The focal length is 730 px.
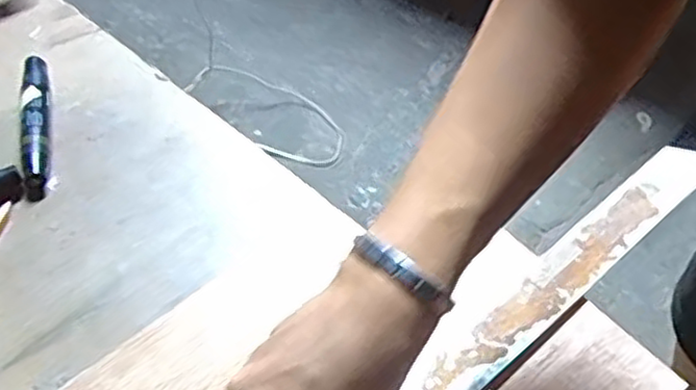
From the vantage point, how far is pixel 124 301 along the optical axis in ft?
1.644

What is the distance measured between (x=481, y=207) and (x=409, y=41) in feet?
4.991

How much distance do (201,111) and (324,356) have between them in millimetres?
340

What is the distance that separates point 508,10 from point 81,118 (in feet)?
1.285

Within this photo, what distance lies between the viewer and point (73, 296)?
0.502 m

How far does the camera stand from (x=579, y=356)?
0.468 meters

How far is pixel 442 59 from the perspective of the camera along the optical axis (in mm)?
1747

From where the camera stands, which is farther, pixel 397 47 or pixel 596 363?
pixel 397 47

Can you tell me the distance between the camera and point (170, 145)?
0.594 meters

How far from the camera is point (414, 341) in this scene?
32.5cm

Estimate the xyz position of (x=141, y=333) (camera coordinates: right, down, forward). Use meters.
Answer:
(-0.136, 0.091, 0.471)

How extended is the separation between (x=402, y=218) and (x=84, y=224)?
0.987 feet

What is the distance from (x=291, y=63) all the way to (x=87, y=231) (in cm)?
126.7

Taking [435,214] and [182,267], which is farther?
[182,267]

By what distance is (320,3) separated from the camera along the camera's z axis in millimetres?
1872

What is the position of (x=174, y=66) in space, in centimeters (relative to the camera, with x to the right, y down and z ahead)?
(-41.1, -30.5, 173.6)

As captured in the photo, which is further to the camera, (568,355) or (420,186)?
(568,355)

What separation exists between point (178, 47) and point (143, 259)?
1.334 meters

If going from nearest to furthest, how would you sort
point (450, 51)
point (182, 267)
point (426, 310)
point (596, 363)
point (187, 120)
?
point (426, 310)
point (596, 363)
point (182, 267)
point (187, 120)
point (450, 51)

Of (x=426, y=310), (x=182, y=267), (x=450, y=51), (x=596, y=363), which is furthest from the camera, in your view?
(x=450, y=51)

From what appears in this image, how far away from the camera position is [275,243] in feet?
1.681

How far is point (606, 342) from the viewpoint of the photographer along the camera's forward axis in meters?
0.472

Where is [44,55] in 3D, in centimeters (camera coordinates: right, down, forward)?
(-27.3, -12.5, 65.6)
